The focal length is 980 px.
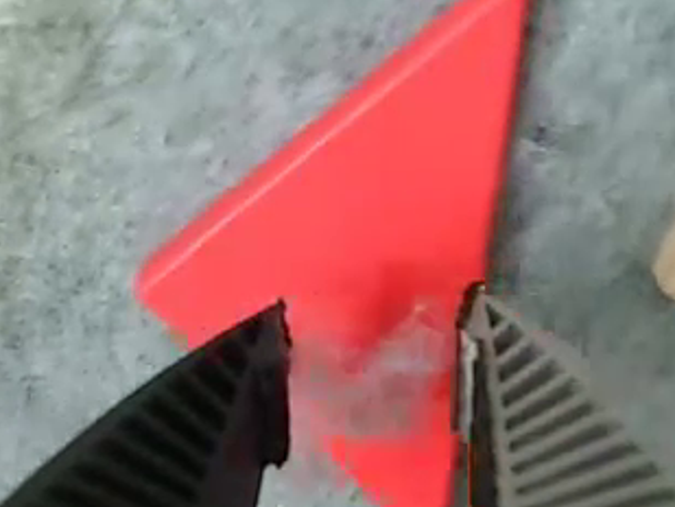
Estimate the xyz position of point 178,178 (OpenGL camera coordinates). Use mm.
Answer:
(-23, 11, -141)

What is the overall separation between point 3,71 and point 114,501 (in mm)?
66

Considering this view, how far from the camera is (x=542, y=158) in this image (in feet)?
0.458

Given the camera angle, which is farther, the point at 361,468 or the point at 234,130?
the point at 361,468

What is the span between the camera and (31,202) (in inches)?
5.64

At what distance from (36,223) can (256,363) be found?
4.8cm

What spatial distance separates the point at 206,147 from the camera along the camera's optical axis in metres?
0.139

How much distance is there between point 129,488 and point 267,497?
76 mm

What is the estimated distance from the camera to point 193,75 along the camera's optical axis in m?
0.134

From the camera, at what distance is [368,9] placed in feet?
0.424

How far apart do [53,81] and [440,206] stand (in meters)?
0.056

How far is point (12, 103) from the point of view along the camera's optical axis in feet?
0.447

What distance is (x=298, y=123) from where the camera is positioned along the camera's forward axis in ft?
0.450

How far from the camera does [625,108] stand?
13.6cm

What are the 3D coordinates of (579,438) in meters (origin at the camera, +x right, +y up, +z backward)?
(0.024, -0.018, -0.100)

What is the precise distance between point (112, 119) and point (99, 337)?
0.037 metres

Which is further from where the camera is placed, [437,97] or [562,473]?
[437,97]

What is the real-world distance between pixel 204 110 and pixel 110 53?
0.58 inches

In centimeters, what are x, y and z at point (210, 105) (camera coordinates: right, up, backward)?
(-1.8, 2.0, -13.6)

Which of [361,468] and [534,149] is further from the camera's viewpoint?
[361,468]

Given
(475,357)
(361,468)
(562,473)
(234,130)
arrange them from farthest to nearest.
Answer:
(361,468), (234,130), (475,357), (562,473)

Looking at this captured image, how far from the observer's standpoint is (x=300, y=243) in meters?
0.142

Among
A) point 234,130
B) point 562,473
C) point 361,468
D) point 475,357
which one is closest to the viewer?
point 562,473
